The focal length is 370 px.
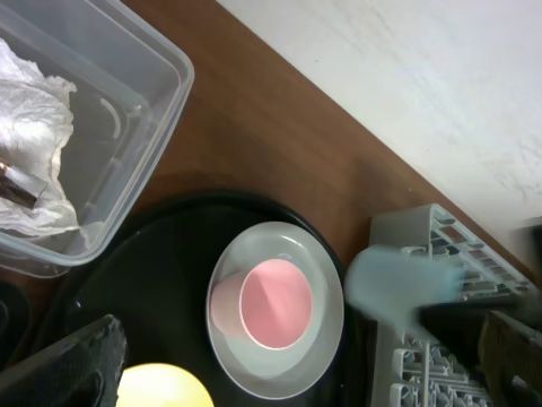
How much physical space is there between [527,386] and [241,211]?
36.4cm

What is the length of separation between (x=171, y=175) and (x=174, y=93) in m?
0.108

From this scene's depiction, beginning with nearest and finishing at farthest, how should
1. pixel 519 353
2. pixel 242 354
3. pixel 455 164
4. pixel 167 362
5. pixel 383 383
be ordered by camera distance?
pixel 519 353 < pixel 167 362 < pixel 242 354 < pixel 383 383 < pixel 455 164

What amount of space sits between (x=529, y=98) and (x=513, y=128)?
6.4 centimetres

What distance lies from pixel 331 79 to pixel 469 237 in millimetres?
335

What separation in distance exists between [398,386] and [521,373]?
40.6cm

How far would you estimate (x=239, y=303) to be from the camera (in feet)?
1.059

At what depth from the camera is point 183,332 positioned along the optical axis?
357 mm

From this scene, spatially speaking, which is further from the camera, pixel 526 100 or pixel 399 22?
pixel 526 100

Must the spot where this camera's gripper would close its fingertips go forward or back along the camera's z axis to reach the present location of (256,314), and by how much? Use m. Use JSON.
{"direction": "forward", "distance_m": 0.234}

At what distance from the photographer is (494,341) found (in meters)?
0.084

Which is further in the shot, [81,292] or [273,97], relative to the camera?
[273,97]

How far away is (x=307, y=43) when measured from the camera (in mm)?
513

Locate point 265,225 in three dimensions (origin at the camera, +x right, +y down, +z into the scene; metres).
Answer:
(-0.005, 0.025, 0.426)

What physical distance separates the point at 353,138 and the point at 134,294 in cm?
41.9

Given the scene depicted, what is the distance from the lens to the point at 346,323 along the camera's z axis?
0.477 metres

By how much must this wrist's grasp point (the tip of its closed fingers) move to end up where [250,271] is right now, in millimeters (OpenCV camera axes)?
(-26, 28, 240)

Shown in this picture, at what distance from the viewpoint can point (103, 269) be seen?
32.7 centimetres

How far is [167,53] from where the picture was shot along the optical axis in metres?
0.302

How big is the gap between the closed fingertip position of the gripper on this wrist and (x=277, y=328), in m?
0.245

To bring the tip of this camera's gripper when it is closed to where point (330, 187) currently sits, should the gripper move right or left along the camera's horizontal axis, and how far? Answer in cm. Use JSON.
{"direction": "right", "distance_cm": 8.1}

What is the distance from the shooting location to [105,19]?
0.298 metres

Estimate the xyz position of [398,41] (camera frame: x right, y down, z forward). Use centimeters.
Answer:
(16.9, -21.6, 47.2)

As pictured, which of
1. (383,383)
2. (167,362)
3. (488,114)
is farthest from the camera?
(488,114)

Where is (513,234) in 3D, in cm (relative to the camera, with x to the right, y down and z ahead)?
(58.3, 7.5, 82.8)

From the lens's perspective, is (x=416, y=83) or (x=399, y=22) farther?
(x=416, y=83)

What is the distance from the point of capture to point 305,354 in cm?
42.7
